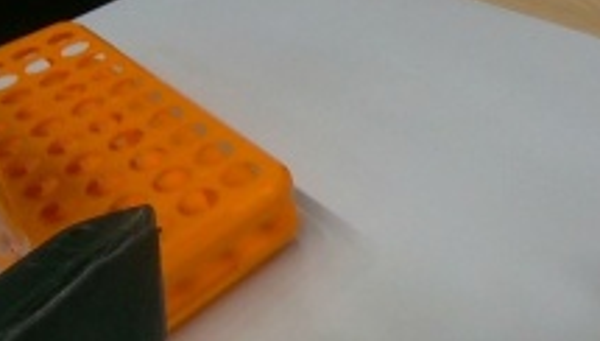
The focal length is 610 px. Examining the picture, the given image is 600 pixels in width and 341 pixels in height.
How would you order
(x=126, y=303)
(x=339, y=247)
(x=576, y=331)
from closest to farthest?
(x=126, y=303) < (x=576, y=331) < (x=339, y=247)

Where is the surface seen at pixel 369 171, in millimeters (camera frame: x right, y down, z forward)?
(39, 1, 333)

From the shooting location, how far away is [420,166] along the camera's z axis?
1.078ft

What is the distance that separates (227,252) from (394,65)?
0.197 metres

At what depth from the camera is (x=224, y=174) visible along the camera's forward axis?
28.2 cm

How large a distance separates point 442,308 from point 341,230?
0.070m

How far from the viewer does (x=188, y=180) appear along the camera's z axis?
28.3cm

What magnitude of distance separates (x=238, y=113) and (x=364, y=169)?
0.344 feet

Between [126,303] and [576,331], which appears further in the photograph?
[576,331]

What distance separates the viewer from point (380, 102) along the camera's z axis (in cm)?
38.0

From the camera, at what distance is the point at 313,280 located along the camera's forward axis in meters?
0.285

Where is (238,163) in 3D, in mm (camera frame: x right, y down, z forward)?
(-27, -3, 284)

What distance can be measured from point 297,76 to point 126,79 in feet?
0.369

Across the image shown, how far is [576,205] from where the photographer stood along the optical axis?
28.3 centimetres

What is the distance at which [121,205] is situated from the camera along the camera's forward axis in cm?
27.8

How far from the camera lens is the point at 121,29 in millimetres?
523

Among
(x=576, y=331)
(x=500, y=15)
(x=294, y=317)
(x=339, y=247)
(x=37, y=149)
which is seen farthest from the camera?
(x=500, y=15)

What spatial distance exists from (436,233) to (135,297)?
227mm

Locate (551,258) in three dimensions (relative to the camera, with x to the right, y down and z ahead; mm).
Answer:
(115, 40, 263)

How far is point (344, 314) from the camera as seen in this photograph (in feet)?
0.875

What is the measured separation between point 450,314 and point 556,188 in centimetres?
9.4

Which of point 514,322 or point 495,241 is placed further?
point 495,241

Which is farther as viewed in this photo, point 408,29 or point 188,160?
point 408,29
